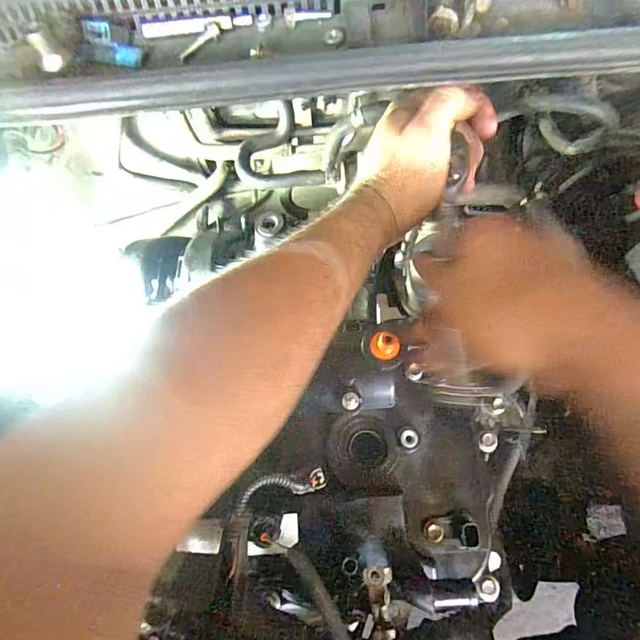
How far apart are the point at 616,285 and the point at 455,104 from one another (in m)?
0.237

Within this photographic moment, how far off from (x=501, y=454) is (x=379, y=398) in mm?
156

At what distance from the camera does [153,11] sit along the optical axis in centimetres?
28.4

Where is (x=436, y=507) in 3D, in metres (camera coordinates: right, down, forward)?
(0.084, 0.135, 0.304)

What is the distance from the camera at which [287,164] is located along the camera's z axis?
64.6 cm

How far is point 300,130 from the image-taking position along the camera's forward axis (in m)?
0.530

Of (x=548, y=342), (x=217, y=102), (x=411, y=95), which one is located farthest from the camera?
(x=217, y=102)

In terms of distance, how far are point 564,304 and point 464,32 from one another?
202mm

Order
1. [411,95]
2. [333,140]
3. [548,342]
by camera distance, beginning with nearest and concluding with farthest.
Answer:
1. [548,342]
2. [411,95]
3. [333,140]

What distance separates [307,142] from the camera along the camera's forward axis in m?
0.532

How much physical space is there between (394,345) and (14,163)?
0.527 meters

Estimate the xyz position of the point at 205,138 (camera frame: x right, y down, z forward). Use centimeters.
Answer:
(-14.3, -22.6, 52.5)

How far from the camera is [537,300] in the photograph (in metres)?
0.172

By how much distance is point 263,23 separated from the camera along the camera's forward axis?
0.929 feet

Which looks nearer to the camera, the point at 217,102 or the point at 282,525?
the point at 282,525

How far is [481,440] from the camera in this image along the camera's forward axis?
0.327 metres

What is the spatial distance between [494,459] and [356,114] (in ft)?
1.128

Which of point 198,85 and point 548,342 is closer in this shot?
point 548,342

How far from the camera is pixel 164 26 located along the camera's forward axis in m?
0.287

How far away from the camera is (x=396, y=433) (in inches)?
12.37

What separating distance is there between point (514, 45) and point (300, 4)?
0.143m

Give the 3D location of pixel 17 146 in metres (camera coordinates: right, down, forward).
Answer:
(-0.376, -0.215, 0.522)

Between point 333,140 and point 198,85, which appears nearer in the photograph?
point 198,85
